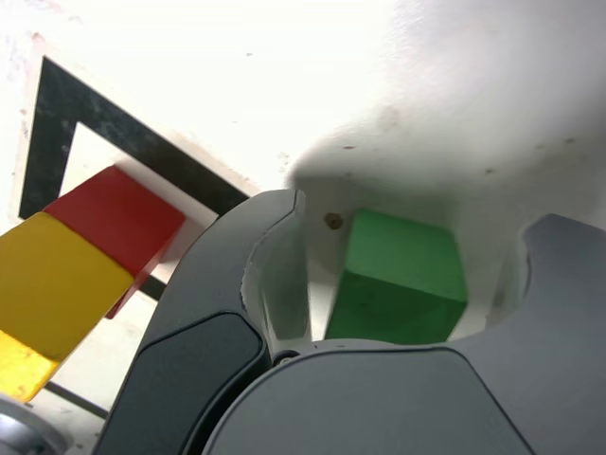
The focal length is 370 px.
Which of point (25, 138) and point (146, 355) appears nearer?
point (146, 355)

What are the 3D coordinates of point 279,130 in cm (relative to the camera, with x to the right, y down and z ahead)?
(-0.8, -3.6, 13.7)

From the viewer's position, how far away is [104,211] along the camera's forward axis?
14.5cm

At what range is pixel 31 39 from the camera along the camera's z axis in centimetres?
13.9

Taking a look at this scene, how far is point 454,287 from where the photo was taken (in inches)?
4.59

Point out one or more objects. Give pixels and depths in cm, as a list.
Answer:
- green cube [398,277]: 11.6 cm

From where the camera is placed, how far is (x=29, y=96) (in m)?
0.153

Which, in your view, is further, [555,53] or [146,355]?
[555,53]

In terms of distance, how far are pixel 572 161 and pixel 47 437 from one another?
463 mm

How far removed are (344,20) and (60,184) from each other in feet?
0.495

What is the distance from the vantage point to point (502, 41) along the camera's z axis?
10.6 cm

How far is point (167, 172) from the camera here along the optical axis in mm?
159

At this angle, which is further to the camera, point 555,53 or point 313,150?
point 313,150

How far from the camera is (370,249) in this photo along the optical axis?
125mm

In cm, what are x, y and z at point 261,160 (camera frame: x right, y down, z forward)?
(-1.5, -2.6, 14.5)

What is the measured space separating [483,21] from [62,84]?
15.4 centimetres

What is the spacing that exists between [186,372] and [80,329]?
7.1 centimetres

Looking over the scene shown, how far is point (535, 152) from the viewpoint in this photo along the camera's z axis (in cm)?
12.1
